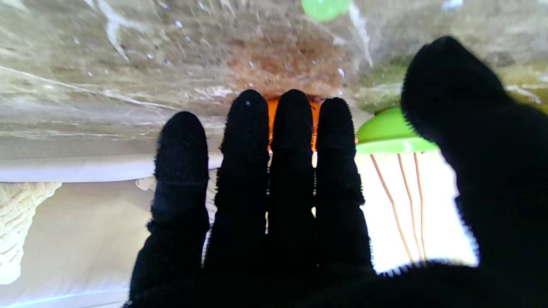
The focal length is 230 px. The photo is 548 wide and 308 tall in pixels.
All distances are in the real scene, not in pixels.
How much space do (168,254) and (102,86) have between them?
0.639ft

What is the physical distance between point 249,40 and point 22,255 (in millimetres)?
542

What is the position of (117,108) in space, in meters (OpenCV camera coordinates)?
(-0.181, -0.050, 0.268)

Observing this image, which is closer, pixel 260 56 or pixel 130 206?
pixel 260 56

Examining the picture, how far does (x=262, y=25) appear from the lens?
128 mm

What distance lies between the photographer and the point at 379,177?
0.72m

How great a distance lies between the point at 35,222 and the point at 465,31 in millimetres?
638

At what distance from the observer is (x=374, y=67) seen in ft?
0.58

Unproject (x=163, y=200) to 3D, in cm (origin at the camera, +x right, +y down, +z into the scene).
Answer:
(-4.1, 1.8, 8.5)

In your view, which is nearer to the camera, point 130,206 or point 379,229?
point 130,206

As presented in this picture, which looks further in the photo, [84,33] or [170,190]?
[84,33]

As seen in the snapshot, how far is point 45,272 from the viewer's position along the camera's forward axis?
1.298ft

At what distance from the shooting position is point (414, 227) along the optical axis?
2.338 ft

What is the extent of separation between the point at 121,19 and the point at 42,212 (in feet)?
1.61

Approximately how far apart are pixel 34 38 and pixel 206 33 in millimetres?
103

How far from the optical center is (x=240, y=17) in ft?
0.40

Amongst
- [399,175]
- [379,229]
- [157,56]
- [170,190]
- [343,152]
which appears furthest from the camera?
[399,175]

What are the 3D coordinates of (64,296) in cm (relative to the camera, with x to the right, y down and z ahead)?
(-35.8, 24.6, 38.9)

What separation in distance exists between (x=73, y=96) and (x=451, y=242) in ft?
3.27

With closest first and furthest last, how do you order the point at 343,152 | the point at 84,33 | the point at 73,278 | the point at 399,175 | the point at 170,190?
the point at 170,190 → the point at 343,152 → the point at 84,33 → the point at 73,278 → the point at 399,175

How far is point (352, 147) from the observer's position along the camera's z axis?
108 millimetres

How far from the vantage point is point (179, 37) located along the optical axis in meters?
0.14

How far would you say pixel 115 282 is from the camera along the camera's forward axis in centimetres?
41.3
